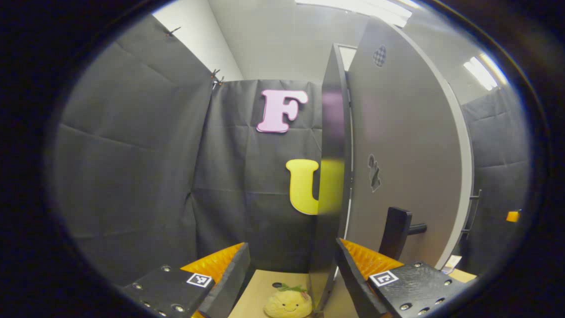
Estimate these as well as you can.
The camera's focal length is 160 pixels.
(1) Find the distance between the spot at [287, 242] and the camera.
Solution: approx. 29.9 in
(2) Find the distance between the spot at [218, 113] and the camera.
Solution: approx. 35.7 in
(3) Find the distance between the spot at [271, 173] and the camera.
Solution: approx. 33.0 in
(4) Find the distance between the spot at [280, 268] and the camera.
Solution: approx. 28.8 in
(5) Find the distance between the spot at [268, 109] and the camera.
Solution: approx. 36.3 in
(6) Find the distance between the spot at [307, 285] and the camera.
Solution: approx. 22.9 in
